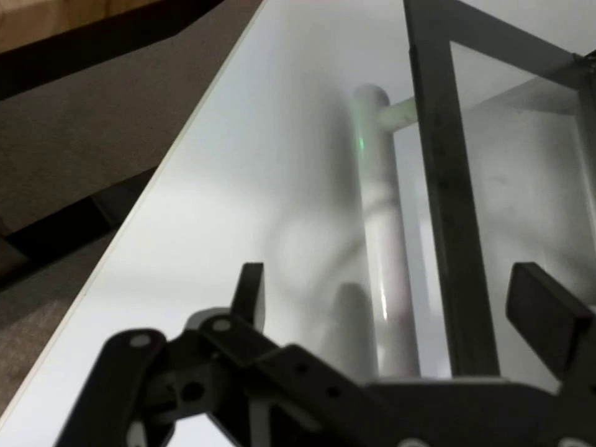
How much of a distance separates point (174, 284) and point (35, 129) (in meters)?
0.891

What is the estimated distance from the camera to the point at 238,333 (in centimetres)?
11.2

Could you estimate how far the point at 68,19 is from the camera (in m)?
0.246

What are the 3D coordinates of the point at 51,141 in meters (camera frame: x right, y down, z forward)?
(-0.503, -0.168, 0.935)

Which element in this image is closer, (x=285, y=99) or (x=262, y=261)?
(x=262, y=261)

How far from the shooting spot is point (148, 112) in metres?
1.024

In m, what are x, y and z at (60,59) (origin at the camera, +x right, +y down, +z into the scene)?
(-0.140, -0.097, 0.271)

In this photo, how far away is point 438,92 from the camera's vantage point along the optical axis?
20.9 centimetres

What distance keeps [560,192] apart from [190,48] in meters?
0.988

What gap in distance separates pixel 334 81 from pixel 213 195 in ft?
0.331

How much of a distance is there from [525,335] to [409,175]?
135mm

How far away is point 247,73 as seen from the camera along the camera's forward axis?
0.810 feet

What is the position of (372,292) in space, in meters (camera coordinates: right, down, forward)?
(0.040, 0.036, 0.241)

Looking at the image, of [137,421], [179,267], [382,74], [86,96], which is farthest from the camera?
[86,96]

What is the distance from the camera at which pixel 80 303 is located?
0.643ft

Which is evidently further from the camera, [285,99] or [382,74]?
[382,74]

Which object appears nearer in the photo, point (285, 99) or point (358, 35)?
point (285, 99)

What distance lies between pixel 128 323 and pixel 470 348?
143mm

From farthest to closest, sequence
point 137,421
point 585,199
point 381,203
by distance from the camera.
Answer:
1. point 585,199
2. point 381,203
3. point 137,421

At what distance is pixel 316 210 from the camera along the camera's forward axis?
241 millimetres

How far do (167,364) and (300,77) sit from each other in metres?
0.191

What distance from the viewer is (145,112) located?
102.2 cm

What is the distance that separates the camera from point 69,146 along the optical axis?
0.946 m
